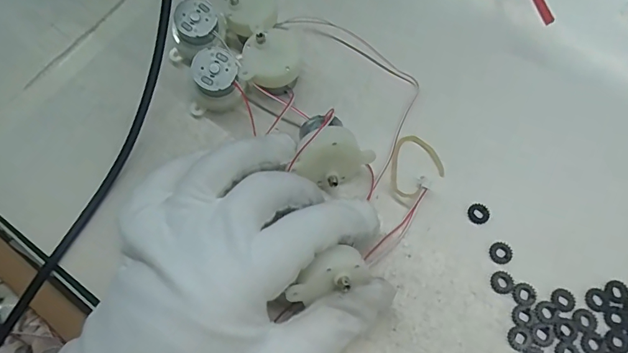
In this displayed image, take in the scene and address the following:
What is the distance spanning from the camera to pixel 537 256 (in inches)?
8.39

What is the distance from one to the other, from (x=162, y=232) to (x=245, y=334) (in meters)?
0.055

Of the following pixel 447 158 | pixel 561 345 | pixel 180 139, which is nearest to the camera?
pixel 561 345

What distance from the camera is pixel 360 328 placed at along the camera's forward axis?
187mm

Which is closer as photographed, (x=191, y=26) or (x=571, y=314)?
(x=571, y=314)

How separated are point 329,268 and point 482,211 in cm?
9.2

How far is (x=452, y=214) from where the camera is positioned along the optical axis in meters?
0.224

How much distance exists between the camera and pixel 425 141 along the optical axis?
241 millimetres

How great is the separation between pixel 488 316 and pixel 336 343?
0.077 meters

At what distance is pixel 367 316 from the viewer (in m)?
0.187

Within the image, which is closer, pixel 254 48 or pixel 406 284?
pixel 406 284

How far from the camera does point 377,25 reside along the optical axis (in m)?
0.273

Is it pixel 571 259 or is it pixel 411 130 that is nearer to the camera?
pixel 571 259

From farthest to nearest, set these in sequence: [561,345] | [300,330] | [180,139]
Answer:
[180,139] > [561,345] > [300,330]

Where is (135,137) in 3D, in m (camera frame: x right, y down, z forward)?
(-0.099, -0.022, 0.241)

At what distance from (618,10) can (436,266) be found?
0.203 metres

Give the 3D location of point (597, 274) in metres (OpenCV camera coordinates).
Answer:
(0.136, 0.047, 0.209)

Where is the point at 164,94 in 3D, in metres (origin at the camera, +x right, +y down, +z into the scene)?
(-0.086, -0.047, 0.251)

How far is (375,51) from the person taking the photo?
0.869ft

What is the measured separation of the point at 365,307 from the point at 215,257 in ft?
0.218

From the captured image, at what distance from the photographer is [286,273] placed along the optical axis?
17.4cm

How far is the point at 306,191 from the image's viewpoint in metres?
0.198

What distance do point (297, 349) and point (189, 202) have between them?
76 millimetres
